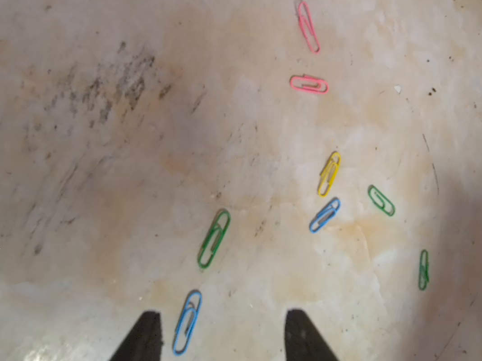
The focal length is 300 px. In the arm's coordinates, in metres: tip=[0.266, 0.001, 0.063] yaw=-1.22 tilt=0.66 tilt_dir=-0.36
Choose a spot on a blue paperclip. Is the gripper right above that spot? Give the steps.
Blue paperclip: pixel (187, 321)
Where the gripper would land: (169, 271)
Gap right in the image ~ 0.009 m
Gap up in the image ~ -0.024 m
Image right, in the arm's axes = (cos(yaw), sin(yaw)) = (cos(-1.22), sin(-1.22)) = (0.344, -0.939)
Image up, in the arm's axes = (-sin(yaw), cos(yaw)) = (0.939, 0.344)
Move = gap right * image right + gap up * image up = 0.009 * (0.344, -0.939) + (-0.024) * (0.939, 0.344) = (-0.019, -0.017) m
New position = tip + move = (0.266, 0.001) + (-0.019, -0.017) = (0.247, -0.016) m
Length of the move = sqrt((-0.019)**2 + (-0.017)**2) = 0.025 m
Lined up (within 0.02 m)? 0.025 >= 0.02, so no
